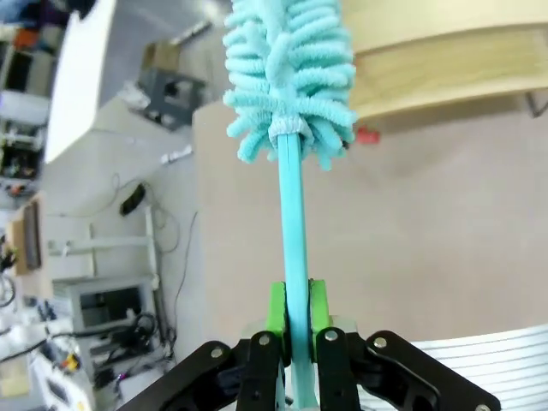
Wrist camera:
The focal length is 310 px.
**Which is the more distant of the surface at column 252, row 252 and the surface at column 497, row 318?
Options: the surface at column 252, row 252 | the surface at column 497, row 318**
the surface at column 252, row 252

**depth from camera for the surface at column 302, row 147
Options: 0.080 m | 0.139 m**
0.139 m

**Length of the straight line joining the surface at column 302, row 147 and the surface at column 288, row 19?
Options: 0.136 m | 0.066 m**
0.066 m

**Along the viewing direction, how far away is the surface at column 176, row 124?
Options: 2.034 m | 1.136 m**
2.034 m

